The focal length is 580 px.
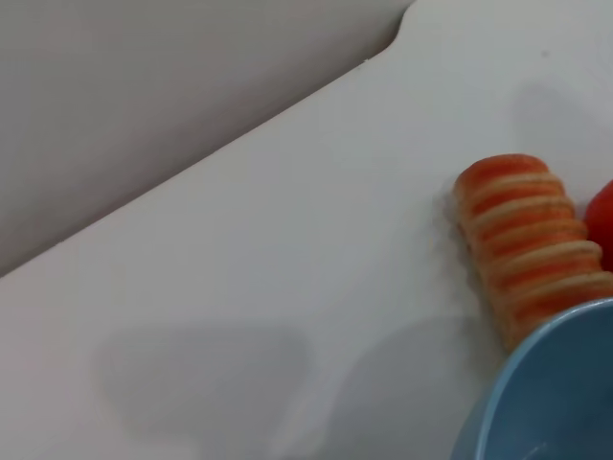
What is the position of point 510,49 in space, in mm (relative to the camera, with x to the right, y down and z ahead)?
(154, -135, 433)

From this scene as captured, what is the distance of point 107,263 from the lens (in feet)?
1.062

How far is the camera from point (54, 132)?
31.3 centimetres

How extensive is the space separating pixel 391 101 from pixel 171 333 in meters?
0.216

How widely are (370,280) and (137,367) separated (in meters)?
0.130

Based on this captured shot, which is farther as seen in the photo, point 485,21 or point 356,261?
point 485,21

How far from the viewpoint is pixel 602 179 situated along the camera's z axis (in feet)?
1.213

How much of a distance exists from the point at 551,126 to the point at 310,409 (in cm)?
25.0

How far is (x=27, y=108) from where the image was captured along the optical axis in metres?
0.291

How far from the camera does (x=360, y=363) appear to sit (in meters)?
0.297

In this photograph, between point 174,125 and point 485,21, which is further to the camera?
point 485,21

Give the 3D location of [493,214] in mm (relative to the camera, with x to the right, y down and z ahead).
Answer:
(102, -10, 309)

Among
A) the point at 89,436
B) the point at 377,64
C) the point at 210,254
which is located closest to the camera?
the point at 89,436

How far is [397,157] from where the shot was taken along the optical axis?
14.67 inches

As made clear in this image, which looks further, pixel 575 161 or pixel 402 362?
pixel 575 161

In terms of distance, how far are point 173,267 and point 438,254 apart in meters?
0.149

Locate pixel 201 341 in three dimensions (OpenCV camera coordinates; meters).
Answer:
(-0.051, 0.056, 0.300)

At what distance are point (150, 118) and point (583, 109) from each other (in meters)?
0.288

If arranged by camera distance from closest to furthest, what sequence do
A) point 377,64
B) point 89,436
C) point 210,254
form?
point 89,436
point 210,254
point 377,64

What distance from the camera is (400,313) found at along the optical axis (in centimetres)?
31.3

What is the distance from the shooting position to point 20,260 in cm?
36.0

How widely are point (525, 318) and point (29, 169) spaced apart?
0.881 feet

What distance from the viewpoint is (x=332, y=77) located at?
1.484 ft
